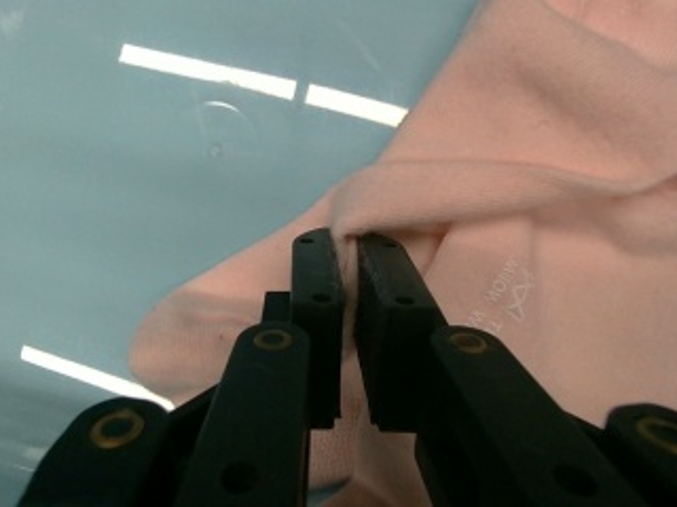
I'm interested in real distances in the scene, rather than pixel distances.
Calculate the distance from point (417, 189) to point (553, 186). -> around 2.8 cm
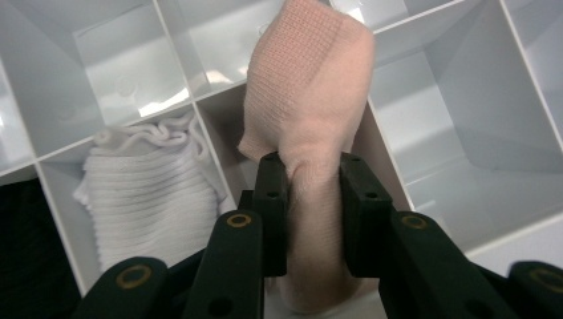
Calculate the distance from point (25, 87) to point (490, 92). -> around 19.4 cm
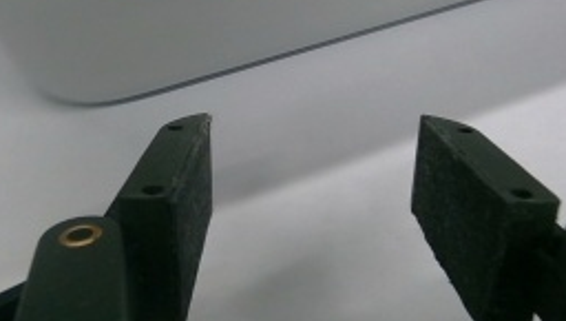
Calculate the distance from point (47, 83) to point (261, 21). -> around 7.2 cm
